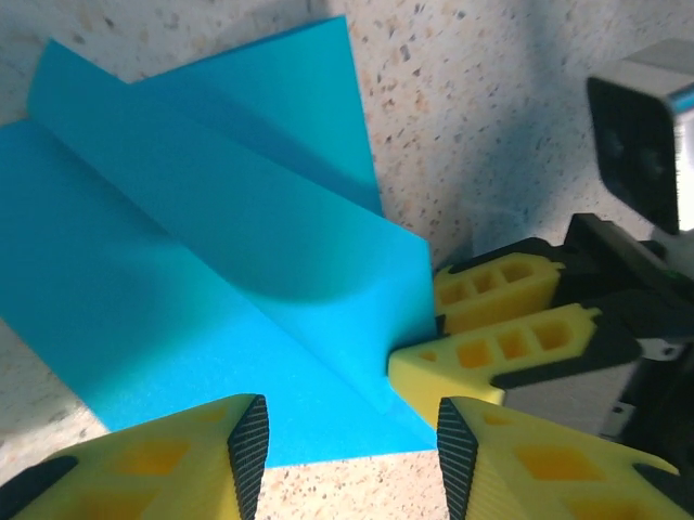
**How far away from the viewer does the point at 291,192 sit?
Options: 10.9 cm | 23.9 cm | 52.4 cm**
10.9 cm

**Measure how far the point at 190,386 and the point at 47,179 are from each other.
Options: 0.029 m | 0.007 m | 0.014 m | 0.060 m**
0.060 m

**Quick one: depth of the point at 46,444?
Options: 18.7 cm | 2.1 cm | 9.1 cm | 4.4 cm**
9.1 cm

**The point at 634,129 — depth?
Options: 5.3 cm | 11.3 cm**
11.3 cm

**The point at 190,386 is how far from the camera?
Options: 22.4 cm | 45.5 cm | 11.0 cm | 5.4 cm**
11.0 cm

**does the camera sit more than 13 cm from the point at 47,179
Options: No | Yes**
No

